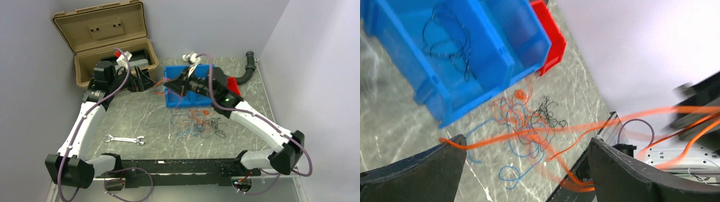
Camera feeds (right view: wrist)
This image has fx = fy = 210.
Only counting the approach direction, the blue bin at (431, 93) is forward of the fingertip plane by 145mm.
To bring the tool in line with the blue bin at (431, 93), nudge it left.
